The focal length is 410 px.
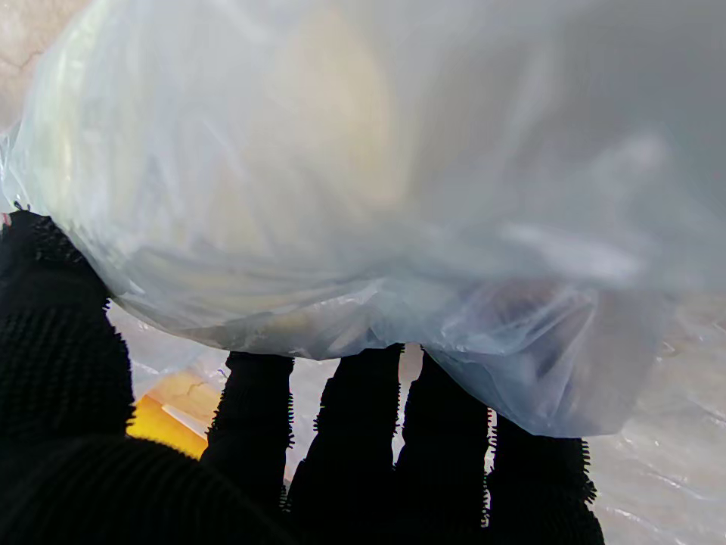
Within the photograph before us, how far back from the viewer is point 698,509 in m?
0.167

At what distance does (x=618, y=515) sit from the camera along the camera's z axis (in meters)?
0.196

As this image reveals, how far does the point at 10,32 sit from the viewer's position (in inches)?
8.26

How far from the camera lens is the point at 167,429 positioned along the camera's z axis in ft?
1.867

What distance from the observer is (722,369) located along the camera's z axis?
0.418ft

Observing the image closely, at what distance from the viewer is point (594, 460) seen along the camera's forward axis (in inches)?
7.14

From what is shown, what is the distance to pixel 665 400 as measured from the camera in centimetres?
14.4

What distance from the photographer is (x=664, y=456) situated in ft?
0.523

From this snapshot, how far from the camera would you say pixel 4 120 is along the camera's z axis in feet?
0.926
